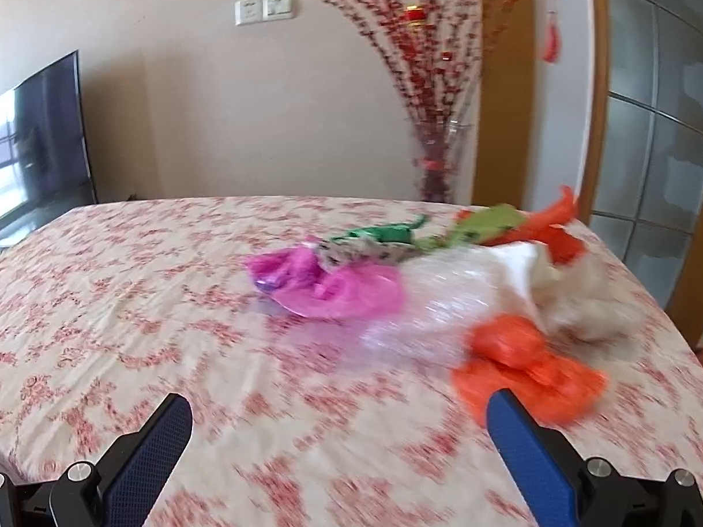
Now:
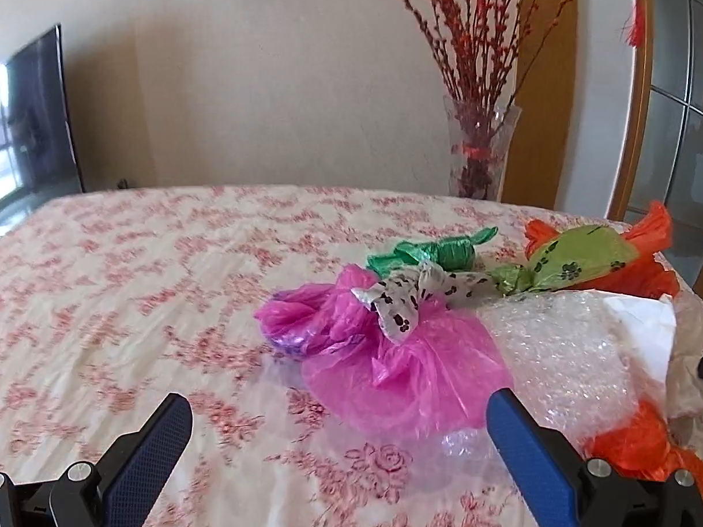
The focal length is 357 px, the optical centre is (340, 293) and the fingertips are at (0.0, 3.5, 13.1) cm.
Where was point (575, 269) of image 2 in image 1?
[473, 234]
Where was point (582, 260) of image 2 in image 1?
[481, 228]
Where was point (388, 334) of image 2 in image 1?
[325, 267]
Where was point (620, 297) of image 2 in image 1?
[503, 248]
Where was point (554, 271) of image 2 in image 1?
[459, 237]
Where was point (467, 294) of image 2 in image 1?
[398, 259]
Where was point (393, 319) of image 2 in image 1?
[327, 259]
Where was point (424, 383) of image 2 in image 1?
[348, 295]
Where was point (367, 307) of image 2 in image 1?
[314, 255]
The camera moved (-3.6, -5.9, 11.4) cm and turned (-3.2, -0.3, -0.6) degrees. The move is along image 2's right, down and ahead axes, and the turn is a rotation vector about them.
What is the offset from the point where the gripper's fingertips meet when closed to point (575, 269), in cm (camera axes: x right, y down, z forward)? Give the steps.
In image 1: (473, 234)
Lens distortion: too large to triangulate
Estimated depth ≈ 22.0 cm
Right of the camera ≈ 17.2 cm
Down from the camera ≈ -1.7 cm
From the fingertips = (right, down, depth) - fingertips = (17.2, -1.7, 22.0) - (0.0, 3.5, 13.1) = (17.2, -5.2, 8.9) cm
Between the fingers? no
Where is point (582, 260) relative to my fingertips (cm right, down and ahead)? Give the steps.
In image 1: (481, 228)
Lens distortion: too large to triangulate
Estimated depth ≈ 22.0 cm
Right of the camera ≈ 18.0 cm
Down from the camera ≈ -2.4 cm
From the fingertips = (right, down, depth) - fingertips = (18.0, -2.4, 22.0) - (0.0, 3.5, 13.1) = (18.0, -5.9, 8.9) cm
Between the fingers? no
